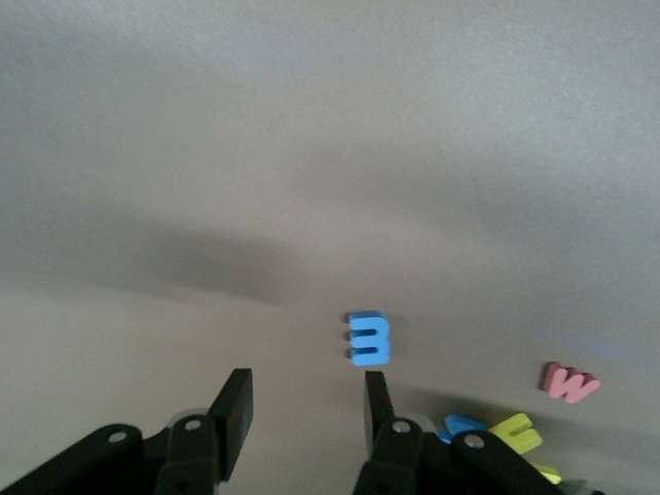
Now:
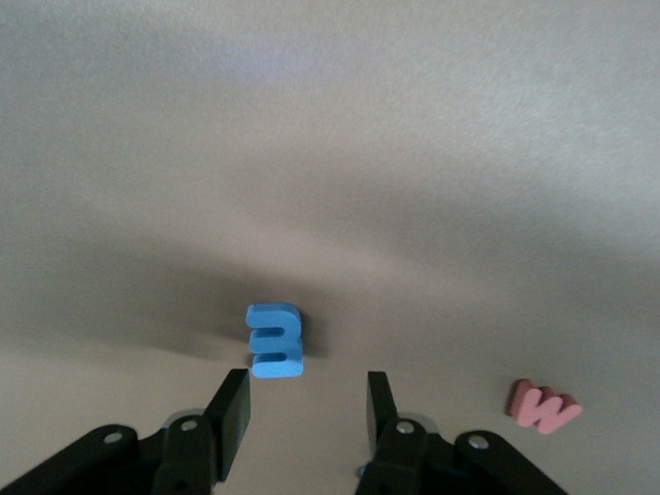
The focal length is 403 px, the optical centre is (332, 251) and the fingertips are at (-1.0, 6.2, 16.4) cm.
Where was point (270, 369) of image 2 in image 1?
[367, 359]
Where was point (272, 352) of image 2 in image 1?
[368, 346]
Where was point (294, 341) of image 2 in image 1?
[384, 338]
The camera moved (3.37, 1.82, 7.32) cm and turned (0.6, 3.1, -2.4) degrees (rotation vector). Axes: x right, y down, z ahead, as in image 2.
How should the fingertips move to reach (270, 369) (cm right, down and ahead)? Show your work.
Same point in image 1: (367, 359)
Lens distortion: small
Corrected for the turn = (367, 359) rotated by (-0.6, -3.1, 2.4) degrees = (341, 364)
Shift in x = 341 − 270 = 71 px
Pixels from centre = 341 − 332 = 9 px
Depth = (focal length × move right − pixels from centre × move ahead) / shift = (403 × 3.37 − 9 × 7.32) / 71 = (1358.11 − 65.88) / 71 = 1292.23 / 71 = 18.2 cm
Right of the camera = (x − centre x) × depth / focal length = (270 − 332) × 18.2 / 403 = -2.8 cm
Down from the camera = (y − centre y) × depth / focal length = (369 − 251) × 18.2 / 403 = 5.3 cm
Offset = (right, down, depth) − fingertips = (-2.8, 5.3, 18.2) − (-1.0, 6.2, 16.4) = (-1.8, -0.9, 1.8) cm
Would the fingertips close on that exact spot? no
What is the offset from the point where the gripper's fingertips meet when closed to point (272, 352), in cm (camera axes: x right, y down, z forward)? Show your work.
Same point in image 1: (368, 346)
Lens distortion: small
Corrected for the turn = (368, 346) rotated by (-0.6, -3.1, 2.4) degrees = (342, 351)
Shift in x = 342 − 272 = 70 px
Pixels from centre = 342 − 332 = 10 px
Depth = (focal length × move right − pixels from centre × move ahead) / shift = (403 × 3.37 − 10 × 7.32) / 70 = (1358.11 − 73.2) / 70 = 1284.91 / 70 = 18.4 cm
Right of the camera = (x − centre x) × depth / focal length = (272 − 332) × 18.4 / 403 = -2.7 cm
Down from the camera = (y − centre y) × depth / focal length = (352 − 251) × 18.4 / 403 = 4.6 cm
Offset = (right, down, depth) − fingertips = (-2.7, 4.6, 18.4) − (-1.0, 6.2, 16.4) = (-1.7, -1.6, 2.0) cm
Would the fingertips close on that exact spot? no
